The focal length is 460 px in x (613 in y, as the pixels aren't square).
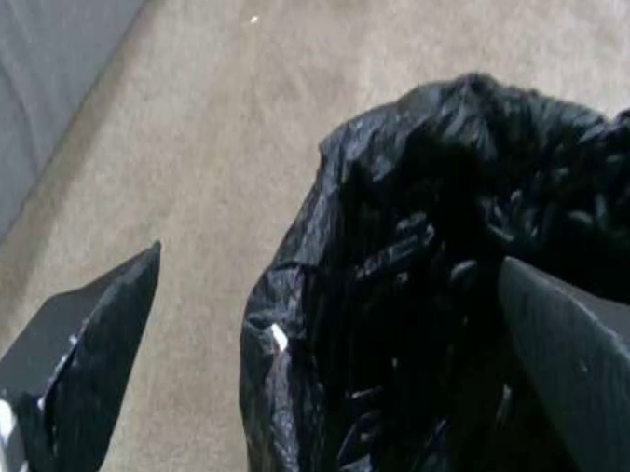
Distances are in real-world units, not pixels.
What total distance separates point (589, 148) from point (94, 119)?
1.811 ft

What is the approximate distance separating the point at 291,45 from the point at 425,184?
0.48m

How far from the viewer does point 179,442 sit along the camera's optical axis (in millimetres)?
422

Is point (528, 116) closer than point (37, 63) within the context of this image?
Yes

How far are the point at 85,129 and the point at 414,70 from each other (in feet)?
1.51

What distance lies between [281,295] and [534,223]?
7.04 inches

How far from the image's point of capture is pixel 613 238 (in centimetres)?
27.5

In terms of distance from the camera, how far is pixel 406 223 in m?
0.29

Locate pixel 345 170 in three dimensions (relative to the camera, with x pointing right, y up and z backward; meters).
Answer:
(0.014, 0.023, -0.220)

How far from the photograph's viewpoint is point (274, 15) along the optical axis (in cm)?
71.2

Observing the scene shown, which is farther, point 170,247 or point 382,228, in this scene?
point 170,247

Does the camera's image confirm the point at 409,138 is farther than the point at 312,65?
No

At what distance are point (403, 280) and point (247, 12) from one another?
50.9 cm

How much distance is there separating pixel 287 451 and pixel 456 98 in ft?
0.54

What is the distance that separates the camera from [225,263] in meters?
0.51

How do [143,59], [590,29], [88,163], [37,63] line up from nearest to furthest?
[37,63] → [88,163] → [143,59] → [590,29]

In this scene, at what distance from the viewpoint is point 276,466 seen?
166 mm

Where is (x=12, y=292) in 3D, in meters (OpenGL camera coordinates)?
(-0.328, -0.046, -0.472)

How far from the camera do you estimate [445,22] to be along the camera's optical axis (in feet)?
2.43

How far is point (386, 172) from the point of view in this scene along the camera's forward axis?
22.8 cm

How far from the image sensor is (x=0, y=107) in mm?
430

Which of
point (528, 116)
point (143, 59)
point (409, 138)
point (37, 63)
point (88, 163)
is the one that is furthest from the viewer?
point (143, 59)

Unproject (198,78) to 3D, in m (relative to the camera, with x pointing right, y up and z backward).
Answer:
(-0.162, 0.164, -0.637)
